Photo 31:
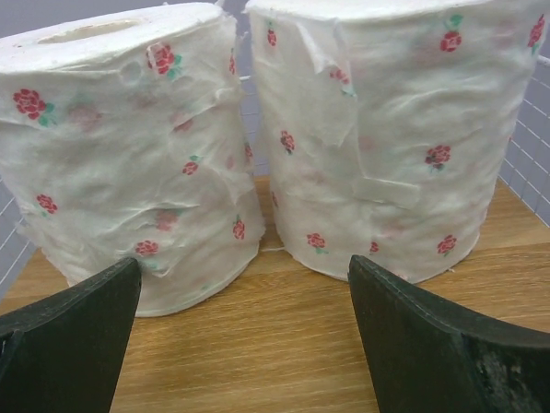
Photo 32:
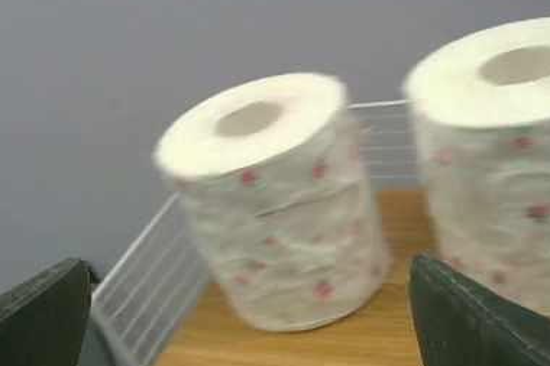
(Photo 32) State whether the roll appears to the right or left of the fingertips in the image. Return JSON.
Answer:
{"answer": "right"}
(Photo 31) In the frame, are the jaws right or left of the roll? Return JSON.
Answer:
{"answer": "right"}
